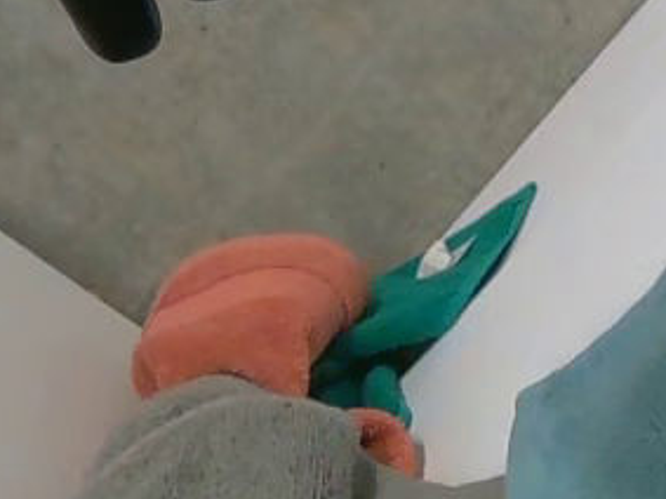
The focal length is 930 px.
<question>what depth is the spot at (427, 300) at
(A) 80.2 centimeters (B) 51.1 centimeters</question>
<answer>B</answer>
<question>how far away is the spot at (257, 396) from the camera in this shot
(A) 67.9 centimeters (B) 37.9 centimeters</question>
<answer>B</answer>
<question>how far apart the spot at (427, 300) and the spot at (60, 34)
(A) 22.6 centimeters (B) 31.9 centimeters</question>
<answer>B</answer>
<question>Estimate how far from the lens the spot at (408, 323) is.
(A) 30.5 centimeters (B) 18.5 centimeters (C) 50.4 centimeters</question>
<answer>C</answer>
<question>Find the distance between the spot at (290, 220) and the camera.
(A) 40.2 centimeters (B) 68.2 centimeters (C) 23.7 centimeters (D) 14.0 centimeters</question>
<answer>B</answer>
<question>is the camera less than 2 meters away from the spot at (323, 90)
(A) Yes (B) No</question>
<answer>A</answer>
